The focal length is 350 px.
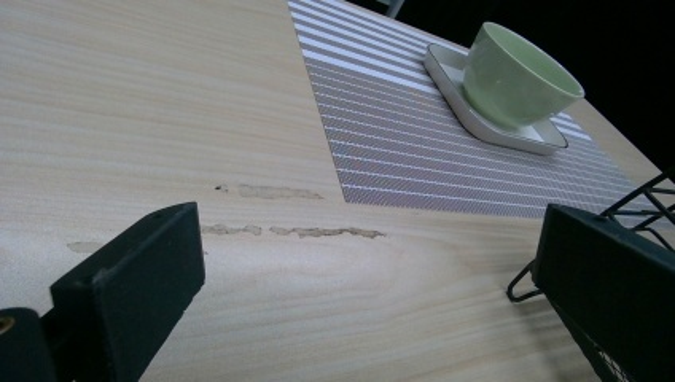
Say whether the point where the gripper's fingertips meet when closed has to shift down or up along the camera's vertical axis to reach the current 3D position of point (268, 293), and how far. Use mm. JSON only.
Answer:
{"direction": "down", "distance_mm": 36}

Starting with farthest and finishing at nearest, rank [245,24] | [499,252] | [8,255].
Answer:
[245,24]
[499,252]
[8,255]

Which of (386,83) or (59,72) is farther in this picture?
(386,83)

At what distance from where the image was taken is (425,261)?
19.7 centimetres

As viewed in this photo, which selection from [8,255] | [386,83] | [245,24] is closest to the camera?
[8,255]

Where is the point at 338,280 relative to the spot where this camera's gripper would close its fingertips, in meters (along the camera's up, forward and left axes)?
(-0.036, 0.052, 0.009)

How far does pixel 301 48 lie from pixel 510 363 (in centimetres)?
27.3

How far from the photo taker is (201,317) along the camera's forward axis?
5.13 inches

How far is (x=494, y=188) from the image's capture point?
0.927ft

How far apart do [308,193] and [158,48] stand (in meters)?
0.137

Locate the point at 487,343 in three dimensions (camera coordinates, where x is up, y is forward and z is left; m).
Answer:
(-0.079, 0.178, -0.078)

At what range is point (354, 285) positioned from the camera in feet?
0.550

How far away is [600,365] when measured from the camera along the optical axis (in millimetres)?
174

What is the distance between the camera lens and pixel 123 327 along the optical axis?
0.195 ft

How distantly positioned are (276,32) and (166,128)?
16.0 centimetres

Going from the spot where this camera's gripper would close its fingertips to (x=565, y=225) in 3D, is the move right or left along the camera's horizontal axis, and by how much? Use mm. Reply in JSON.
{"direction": "right", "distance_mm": 40}

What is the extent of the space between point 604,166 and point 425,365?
0.415 metres

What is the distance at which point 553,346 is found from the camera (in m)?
0.196

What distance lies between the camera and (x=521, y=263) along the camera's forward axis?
0.768 ft

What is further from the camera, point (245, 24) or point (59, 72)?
point (245, 24)

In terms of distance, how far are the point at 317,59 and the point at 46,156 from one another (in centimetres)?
20.9

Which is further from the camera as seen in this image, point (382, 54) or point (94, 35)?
point (382, 54)

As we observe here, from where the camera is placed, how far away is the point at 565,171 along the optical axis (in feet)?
1.208

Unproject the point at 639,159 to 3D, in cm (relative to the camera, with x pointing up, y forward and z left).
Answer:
(4.7, 51.3, -45.1)

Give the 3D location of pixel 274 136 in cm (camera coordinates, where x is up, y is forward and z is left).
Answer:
(3.4, 21.2, 3.9)

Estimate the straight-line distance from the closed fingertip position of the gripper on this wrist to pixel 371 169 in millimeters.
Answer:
120

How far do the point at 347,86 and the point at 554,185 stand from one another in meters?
0.223
